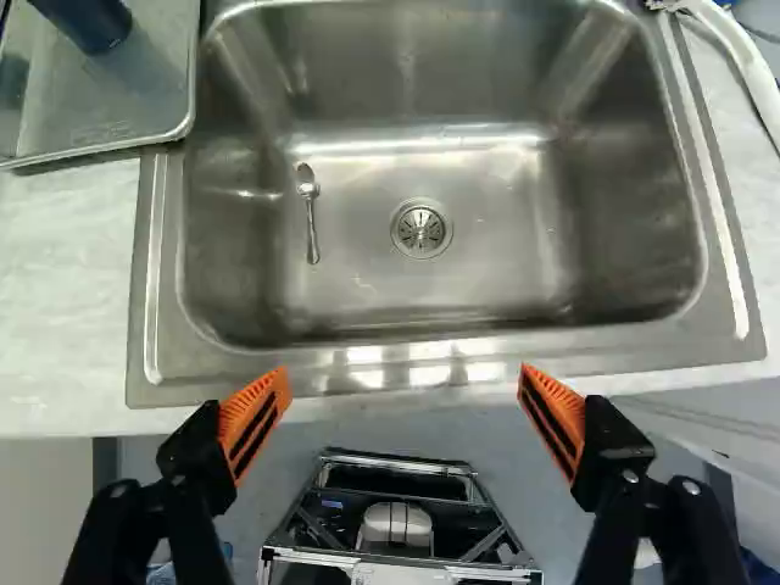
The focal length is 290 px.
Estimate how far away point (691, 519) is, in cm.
8.8
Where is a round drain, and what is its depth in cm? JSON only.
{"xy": [421, 232], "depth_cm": 52.4}
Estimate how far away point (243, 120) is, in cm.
39.5
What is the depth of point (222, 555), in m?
0.083
